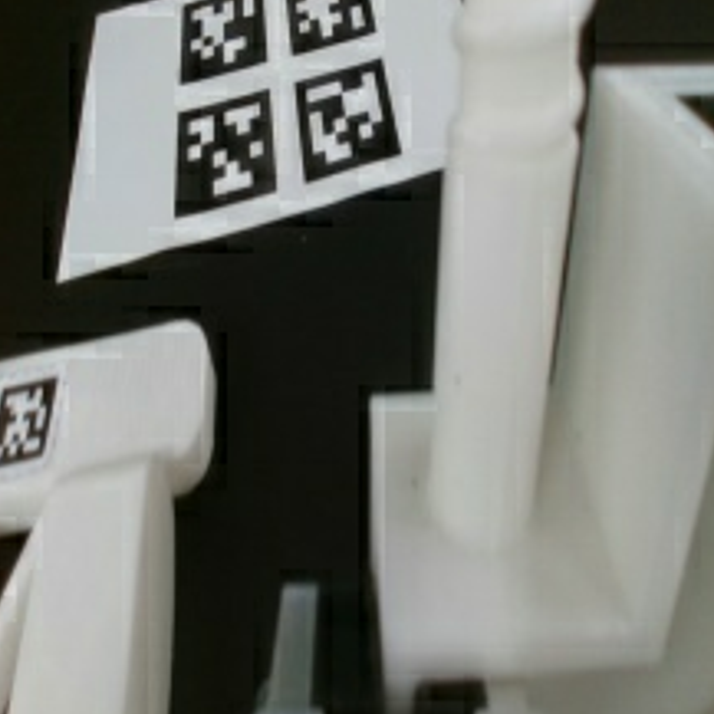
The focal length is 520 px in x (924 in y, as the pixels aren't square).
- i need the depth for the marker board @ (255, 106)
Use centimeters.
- 27.2 cm.
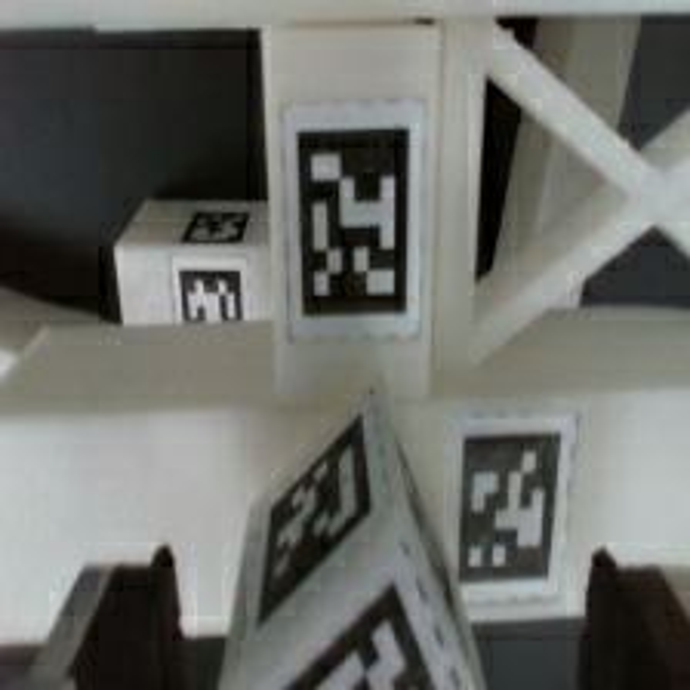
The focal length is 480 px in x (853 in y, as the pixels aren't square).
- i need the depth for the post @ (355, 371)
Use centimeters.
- 9.6 cm.
